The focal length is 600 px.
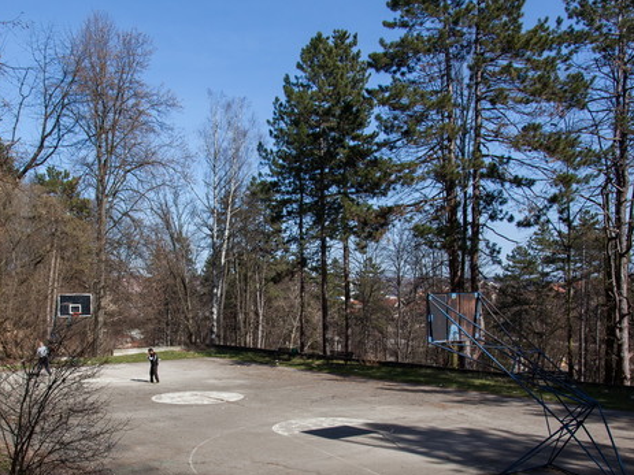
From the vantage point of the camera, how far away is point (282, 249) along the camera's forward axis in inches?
1454

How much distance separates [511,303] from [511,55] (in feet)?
71.8

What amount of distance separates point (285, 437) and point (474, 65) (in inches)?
687

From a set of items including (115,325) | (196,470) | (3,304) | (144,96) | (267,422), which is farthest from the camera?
(115,325)

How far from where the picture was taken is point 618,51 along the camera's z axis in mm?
25185

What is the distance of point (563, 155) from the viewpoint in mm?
23054

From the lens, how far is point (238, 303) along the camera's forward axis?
52.6 m

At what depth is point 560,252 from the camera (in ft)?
137

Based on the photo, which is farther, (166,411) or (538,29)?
(538,29)

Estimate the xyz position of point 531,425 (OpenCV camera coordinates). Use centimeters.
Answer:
(512, 454, 1495)

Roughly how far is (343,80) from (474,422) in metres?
20.8

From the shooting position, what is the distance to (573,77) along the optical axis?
23534mm

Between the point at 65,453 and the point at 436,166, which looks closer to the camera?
the point at 65,453

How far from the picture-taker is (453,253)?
2584 centimetres

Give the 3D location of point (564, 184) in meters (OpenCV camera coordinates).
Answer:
(8.71, -1.84, 22.78)

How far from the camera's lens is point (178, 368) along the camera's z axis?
2603cm

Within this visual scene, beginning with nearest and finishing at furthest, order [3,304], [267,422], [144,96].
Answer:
[267,422] → [3,304] → [144,96]

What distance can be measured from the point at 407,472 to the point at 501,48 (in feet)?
60.9

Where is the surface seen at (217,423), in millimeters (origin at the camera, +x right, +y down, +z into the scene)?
(-2433, 4530, 14243)

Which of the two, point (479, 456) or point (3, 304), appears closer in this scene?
point (479, 456)

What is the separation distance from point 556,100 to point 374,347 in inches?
1630

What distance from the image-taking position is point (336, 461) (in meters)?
10.9

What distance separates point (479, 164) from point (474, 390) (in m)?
8.91
